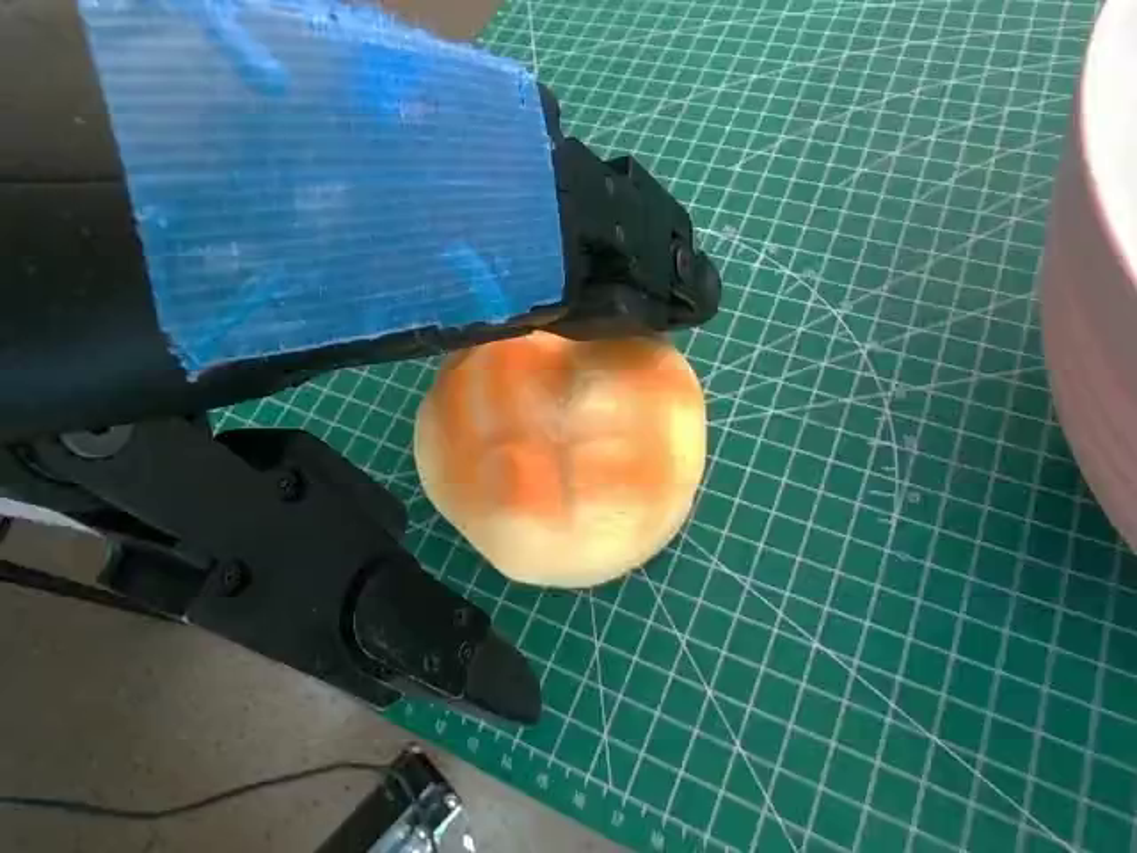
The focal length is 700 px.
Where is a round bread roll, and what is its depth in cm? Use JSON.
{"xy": [562, 448], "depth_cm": 15.3}
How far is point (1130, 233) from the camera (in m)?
0.093
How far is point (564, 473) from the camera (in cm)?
15.4
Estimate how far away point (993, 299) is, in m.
0.197
